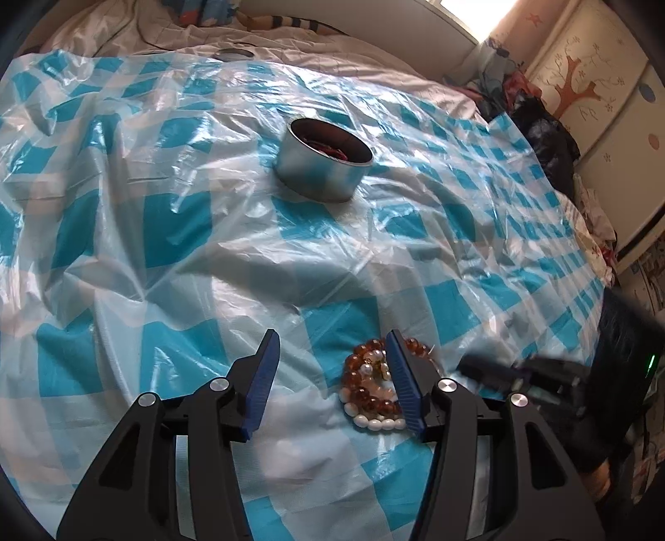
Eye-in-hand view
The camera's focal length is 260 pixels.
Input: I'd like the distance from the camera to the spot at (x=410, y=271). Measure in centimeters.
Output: Roughly 21.7 cm from the viewpoint.
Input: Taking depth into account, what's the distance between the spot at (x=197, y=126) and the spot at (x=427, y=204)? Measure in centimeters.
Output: Somewhere around 27.9 cm.
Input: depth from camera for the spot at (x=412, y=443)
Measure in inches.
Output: Depth: 5.4 in.
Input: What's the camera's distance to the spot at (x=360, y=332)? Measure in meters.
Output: It's roughly 0.178 m from the lens.
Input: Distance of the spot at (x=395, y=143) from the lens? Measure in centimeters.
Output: It's about 38.7 cm away.
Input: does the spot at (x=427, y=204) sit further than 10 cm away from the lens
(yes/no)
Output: yes
